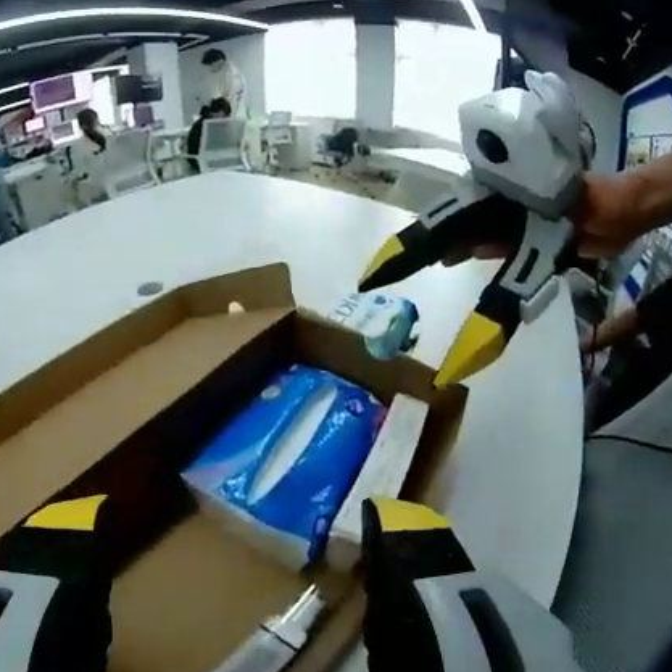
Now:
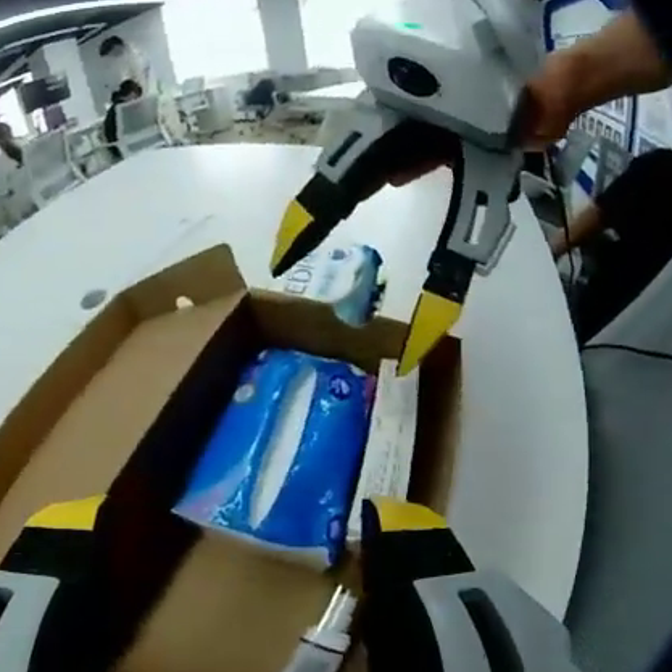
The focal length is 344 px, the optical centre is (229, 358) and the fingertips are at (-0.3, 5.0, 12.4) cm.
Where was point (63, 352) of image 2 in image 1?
[109, 325]
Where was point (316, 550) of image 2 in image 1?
[300, 540]
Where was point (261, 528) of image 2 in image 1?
[257, 506]
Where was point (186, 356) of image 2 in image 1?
[223, 351]
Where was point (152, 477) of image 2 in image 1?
[167, 441]
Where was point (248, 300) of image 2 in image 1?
[293, 317]
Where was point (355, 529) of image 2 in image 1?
[341, 528]
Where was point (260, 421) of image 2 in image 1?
[279, 417]
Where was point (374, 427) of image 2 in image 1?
[377, 447]
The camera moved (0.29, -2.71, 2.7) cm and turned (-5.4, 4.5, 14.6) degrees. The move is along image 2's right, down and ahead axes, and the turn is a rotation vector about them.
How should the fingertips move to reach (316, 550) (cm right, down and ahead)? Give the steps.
In image 1: (300, 540)
Lens distortion: too large to triangulate
Depth by eye ≈ 16.1 cm
Right of the camera ≈ 4.7 cm
Down from the camera ≈ 10.4 cm
Offset = (right, down, depth) - fingertips = (4.7, 10.4, 16.1) - (-0.3, 5.0, 12.4) = (5.0, 5.4, 3.7) cm
Between the fingers? no
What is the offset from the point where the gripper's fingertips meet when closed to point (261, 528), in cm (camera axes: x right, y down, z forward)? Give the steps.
In image 1: (257, 506)
Lens distortion: too large to triangulate
Depth by eye ≈ 16.6 cm
Right of the camera ≈ 1.7 cm
Down from the camera ≈ 9.0 cm
Offset = (right, down, depth) - fingertips = (1.7, 9.0, 16.6) - (-0.3, 5.0, 12.4) = (2.0, 4.0, 4.2) cm
Between the fingers? no
